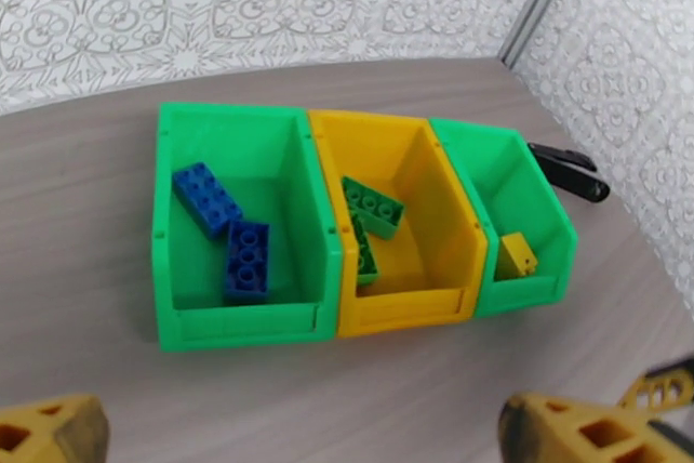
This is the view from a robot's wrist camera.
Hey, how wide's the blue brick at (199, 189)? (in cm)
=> roughly 3.4 cm
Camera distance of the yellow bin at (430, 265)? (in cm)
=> roughly 38.8 cm
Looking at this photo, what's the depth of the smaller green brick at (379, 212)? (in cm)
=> roughly 39.4 cm
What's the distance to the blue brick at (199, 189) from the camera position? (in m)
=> roughly 0.366 m
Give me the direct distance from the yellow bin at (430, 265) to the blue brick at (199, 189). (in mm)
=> roughly 211 mm
